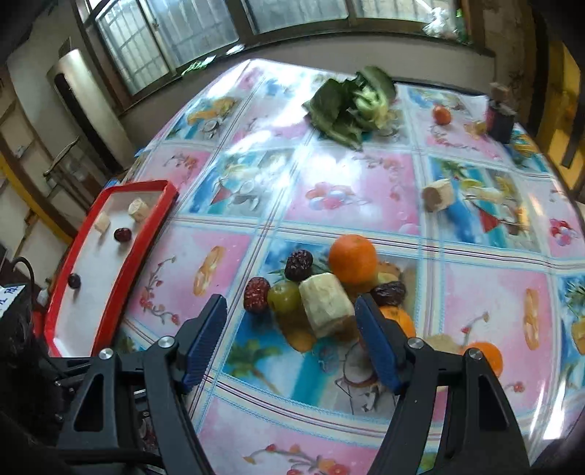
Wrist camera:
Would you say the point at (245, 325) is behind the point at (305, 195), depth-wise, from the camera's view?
No
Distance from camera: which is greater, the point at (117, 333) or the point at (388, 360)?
The point at (117, 333)
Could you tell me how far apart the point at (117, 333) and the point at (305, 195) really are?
Around 0.265 m
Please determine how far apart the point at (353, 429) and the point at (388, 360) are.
Around 0.081 m
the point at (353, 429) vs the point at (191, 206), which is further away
The point at (191, 206)
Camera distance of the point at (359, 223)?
Around 0.190 m
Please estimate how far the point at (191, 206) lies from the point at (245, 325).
Around 0.179 m
